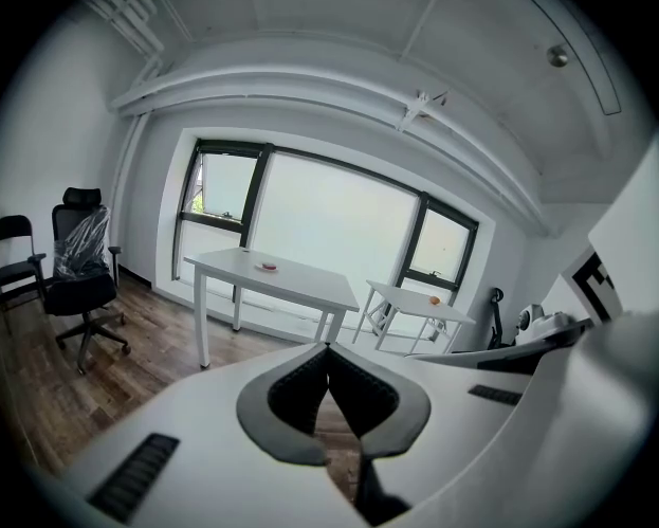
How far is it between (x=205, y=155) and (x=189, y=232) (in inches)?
36.29

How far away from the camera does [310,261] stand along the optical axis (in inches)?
63.18

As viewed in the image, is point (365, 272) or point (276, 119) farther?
point (365, 272)

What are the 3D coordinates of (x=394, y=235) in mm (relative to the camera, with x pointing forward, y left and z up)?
(1598, -677, 299)

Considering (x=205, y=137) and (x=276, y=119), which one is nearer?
(x=276, y=119)

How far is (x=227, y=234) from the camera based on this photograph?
4.920 ft

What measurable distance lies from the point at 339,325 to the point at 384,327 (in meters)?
0.483

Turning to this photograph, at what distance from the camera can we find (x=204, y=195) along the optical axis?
1.564 meters

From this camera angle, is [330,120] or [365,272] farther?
[365,272]

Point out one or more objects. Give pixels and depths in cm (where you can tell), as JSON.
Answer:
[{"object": "smaller white table", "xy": [417, 302]}, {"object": "small plate", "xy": [268, 267], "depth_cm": 85.2}]

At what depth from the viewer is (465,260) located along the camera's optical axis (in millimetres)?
1652

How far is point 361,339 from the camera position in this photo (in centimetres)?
165.6

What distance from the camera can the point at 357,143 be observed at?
1106mm

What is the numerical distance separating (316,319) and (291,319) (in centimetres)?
28.4

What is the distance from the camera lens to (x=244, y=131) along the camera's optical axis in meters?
1.081

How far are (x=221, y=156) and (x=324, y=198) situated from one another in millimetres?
1291

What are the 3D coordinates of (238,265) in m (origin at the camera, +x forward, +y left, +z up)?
(0.787, 0.488, -0.006)

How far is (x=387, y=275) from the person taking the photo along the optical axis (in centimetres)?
167.6
